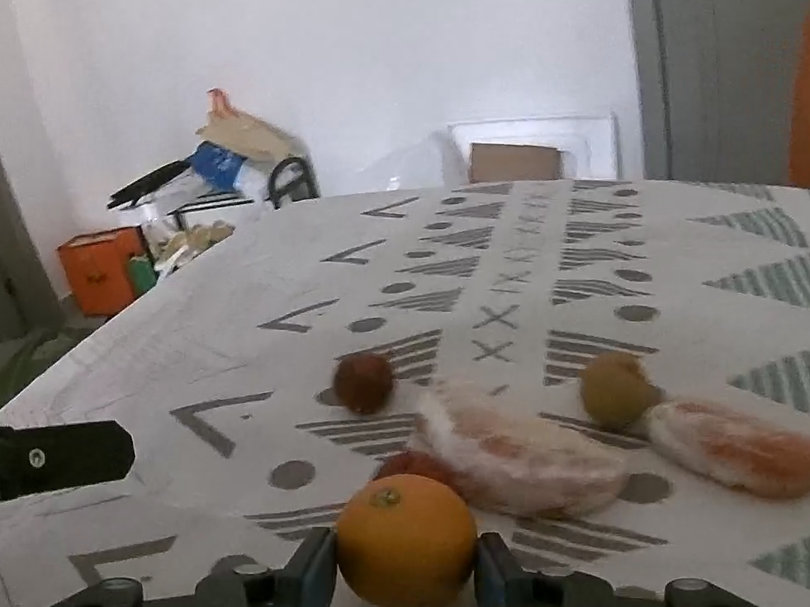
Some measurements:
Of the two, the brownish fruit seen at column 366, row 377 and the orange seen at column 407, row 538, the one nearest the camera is the orange.
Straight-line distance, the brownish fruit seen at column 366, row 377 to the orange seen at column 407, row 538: 12 centimetres.
